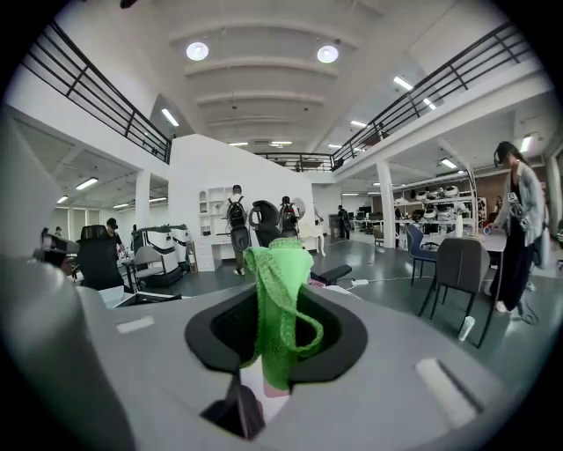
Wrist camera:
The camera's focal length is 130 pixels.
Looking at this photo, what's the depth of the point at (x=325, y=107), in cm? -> 467.9 centimeters
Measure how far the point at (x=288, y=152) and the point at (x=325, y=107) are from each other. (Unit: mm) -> 2937 millimeters
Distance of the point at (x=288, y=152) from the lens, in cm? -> 491.1 centimeters
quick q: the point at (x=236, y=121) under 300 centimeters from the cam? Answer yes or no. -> no
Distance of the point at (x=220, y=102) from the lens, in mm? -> 4161 millimeters
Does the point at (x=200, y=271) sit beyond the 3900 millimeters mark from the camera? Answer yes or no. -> no
